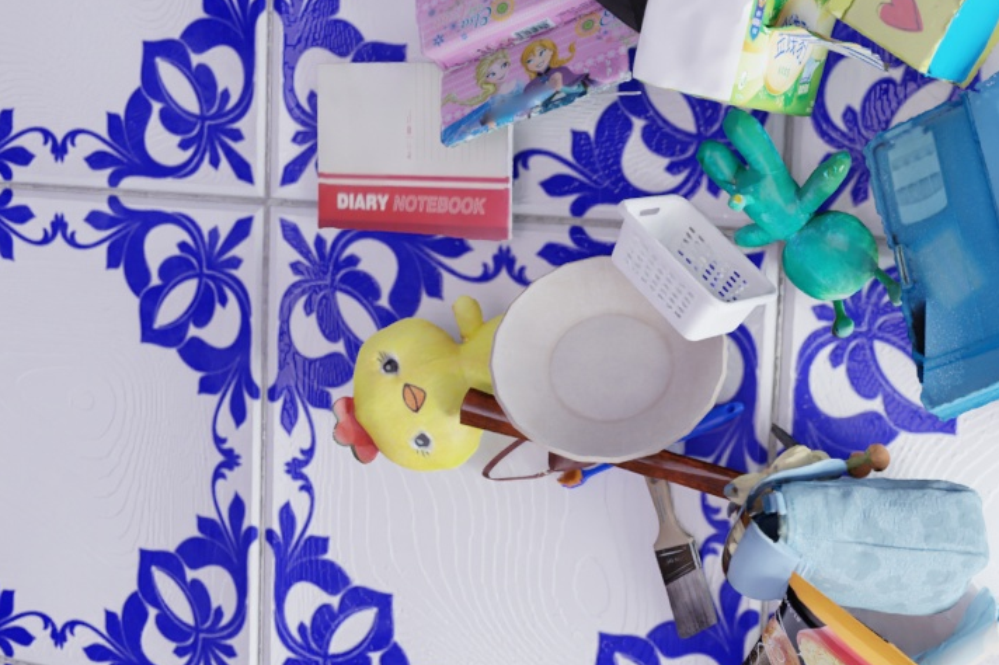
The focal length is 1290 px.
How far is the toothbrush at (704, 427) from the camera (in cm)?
107.5
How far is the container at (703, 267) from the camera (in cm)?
101.3
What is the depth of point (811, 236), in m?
0.947
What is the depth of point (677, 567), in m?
1.070
